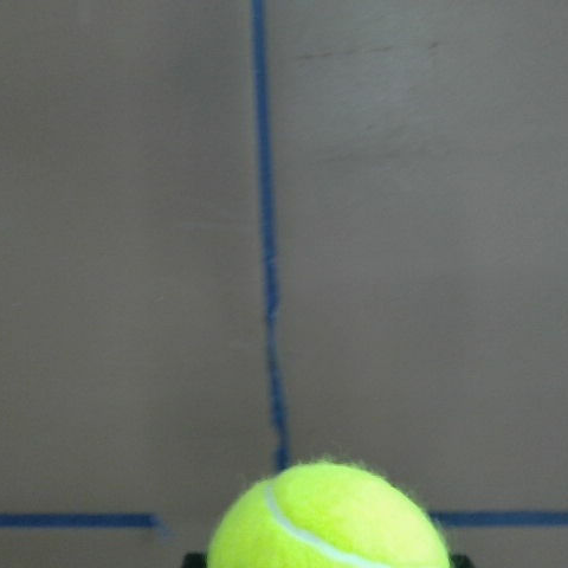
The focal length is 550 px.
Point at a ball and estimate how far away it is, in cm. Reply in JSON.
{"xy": [326, 514], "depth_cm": 15.0}
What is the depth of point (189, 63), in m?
0.387
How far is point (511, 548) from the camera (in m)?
0.327
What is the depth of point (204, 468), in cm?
35.2
